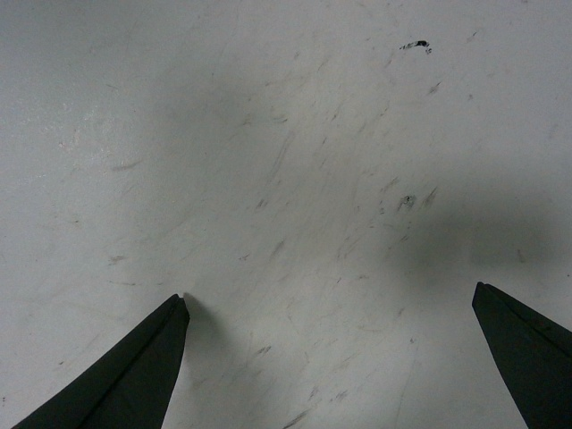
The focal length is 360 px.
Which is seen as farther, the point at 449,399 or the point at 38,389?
the point at 449,399

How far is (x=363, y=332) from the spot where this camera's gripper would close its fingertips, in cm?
2.5

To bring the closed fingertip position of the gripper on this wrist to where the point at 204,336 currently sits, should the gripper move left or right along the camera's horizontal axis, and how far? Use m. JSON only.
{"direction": "left", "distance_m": 0.032}

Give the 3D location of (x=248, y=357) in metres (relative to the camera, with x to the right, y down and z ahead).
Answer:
(-0.011, 0.041, 0.105)

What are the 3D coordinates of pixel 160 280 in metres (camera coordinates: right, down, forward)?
(-0.035, 0.017, 0.099)

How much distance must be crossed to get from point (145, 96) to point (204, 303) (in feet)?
0.195

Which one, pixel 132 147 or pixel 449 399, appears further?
pixel 449 399

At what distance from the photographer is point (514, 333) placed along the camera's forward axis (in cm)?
8.4

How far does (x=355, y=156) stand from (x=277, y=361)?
66mm

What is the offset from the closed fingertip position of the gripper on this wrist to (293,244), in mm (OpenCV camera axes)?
(-6, -15, 5)

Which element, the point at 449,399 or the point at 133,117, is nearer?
the point at 133,117

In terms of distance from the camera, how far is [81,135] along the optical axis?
93 millimetres

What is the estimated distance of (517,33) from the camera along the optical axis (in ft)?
0.374

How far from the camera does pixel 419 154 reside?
111 millimetres

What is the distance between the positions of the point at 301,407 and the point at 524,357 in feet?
0.209

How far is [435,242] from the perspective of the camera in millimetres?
113

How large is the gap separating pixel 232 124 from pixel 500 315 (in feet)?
0.285

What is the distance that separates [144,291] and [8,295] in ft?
0.117

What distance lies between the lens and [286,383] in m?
0.108

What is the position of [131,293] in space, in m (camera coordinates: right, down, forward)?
(-0.043, 0.021, 0.098)

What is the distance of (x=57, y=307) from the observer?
0.096 meters

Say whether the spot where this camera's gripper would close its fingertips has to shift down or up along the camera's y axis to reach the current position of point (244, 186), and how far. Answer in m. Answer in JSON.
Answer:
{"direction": "up", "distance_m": 0.032}

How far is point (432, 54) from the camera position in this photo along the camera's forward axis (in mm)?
110

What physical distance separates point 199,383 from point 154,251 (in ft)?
0.135

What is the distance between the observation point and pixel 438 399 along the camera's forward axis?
0.118 m
